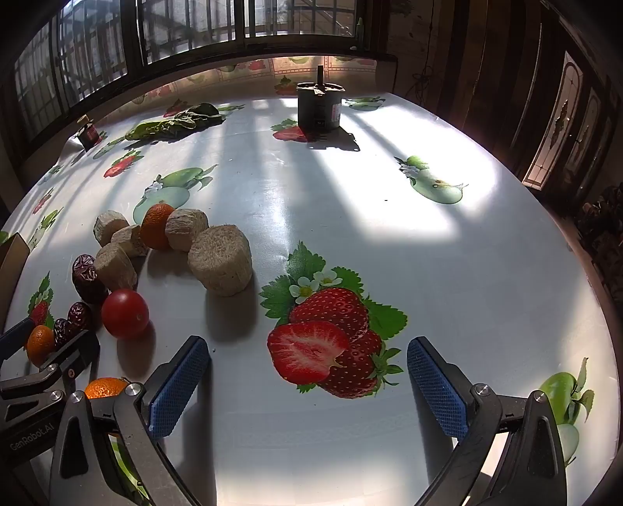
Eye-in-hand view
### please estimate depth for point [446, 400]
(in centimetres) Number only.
6.7

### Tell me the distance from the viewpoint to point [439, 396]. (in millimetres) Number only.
73

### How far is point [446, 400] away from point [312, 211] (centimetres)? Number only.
14.7

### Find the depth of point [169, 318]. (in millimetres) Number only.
121

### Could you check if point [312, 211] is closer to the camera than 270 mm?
Yes

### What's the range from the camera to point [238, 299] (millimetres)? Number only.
130

